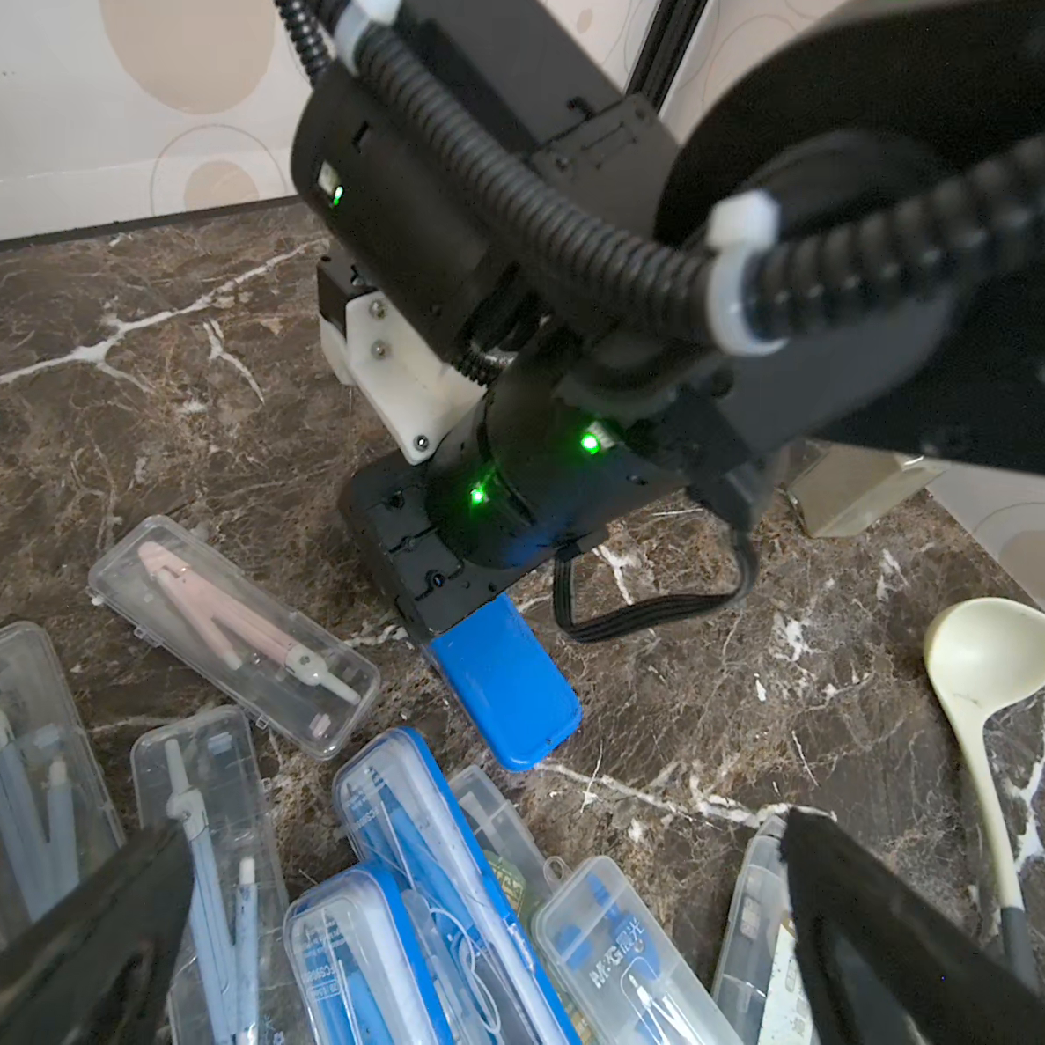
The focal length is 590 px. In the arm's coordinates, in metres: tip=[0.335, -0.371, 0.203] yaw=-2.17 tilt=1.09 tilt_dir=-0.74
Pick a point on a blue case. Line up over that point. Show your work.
Blue case: at (518, 698)
Spot straight below the gripper: (385, 902)
Offset right in the picture: about 0.060 m
Offset up in the picture: about 0.079 m
Picture right, in the arm's axes = (cos(yaw), sin(yaw)) = (cos(-2.17), sin(-2.17)) = (-0.564, -0.826)
Picture up, in the arm's axes = (-sin(yaw), cos(yaw)) = (0.826, -0.564)
Move = offset right * picture right + offset up * picture up = 0.060 * (-0.564, -0.826) + 0.079 * (0.826, -0.564) = (0.031, -0.094) m
New position = tip + move = (0.335, -0.371) + (0.031, -0.094) = (0.366, -0.465) m
Distance to move = sqrt(0.031^2 + (-0.094)^2) = 0.099 m
Lined up already (within 0.02 m)? 0.099 >= 0.02, so no
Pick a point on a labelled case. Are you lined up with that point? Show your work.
Labelled case: at (37, 827)
Spot straight below the gripper: (385, 902)
Offset right in the picture: about -0.129 m
Offset up in the picture: about 0.024 m
Picture right, in the arm's axes = (cos(yaw), sin(yaw)) = (cos(-2.17), sin(-2.17)) = (-0.564, -0.826)
Picture up, in the arm's axes = (-sin(yaw), cos(yaw)) = (0.826, -0.564)
Move = offset right * picture right + offset up * picture up = -0.129 * (-0.564, -0.826) + 0.024 * (0.826, -0.564) = (0.093, 0.093) m
New position = tip + move = (0.335, -0.371) + (0.093, 0.093) = (0.428, -0.278) m
Distance to move = sqrt(0.093^2 + 0.093^2) = 0.132 m
Lined up (within 0.02 m)? 0.132 >= 0.02, so no
